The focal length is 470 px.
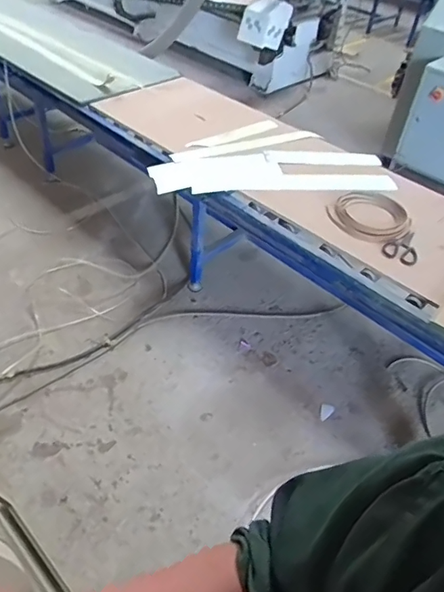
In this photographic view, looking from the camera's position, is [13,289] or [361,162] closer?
[361,162]

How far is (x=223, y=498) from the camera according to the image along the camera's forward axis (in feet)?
5.12

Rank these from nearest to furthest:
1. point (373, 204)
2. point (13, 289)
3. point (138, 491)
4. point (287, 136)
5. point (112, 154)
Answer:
1. point (138, 491)
2. point (373, 204)
3. point (287, 136)
4. point (13, 289)
5. point (112, 154)

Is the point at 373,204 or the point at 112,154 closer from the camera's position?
the point at 373,204

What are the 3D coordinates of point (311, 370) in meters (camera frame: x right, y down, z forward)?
(0.370, 0.308, 1.936)

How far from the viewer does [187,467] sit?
1.64 meters

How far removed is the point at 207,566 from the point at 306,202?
4.568 ft

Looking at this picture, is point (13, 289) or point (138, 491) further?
point (13, 289)

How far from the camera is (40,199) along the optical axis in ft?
8.93

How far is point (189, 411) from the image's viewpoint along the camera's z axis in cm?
178.7

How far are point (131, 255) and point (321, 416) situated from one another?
1192 millimetres

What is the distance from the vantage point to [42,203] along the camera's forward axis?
2.71 metres

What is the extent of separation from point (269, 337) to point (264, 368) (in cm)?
16.9

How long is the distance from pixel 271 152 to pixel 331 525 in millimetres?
1789

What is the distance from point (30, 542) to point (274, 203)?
132.1cm

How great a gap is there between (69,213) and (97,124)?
24.73 inches

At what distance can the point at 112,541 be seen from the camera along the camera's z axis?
4.711 feet

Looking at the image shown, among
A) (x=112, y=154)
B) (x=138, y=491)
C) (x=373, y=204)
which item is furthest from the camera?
(x=112, y=154)

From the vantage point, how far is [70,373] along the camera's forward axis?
1.85 m

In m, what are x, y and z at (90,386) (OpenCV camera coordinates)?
(-0.506, 0.347, 1.804)

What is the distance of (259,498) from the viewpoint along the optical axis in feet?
5.09

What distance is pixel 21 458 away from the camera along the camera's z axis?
5.140 ft

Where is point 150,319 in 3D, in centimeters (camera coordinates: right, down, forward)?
(-31.4, 10.3, 206.8)
